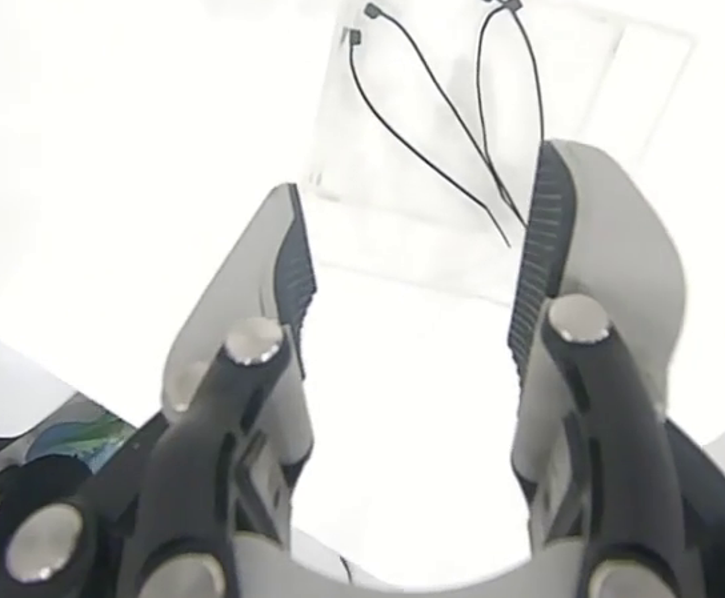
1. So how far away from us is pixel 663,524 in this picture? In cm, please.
6.7 centimetres
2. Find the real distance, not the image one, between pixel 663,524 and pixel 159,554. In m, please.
0.054 metres
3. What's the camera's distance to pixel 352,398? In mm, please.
265 millimetres
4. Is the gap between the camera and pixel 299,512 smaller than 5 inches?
no
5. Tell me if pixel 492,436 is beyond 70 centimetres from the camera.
no
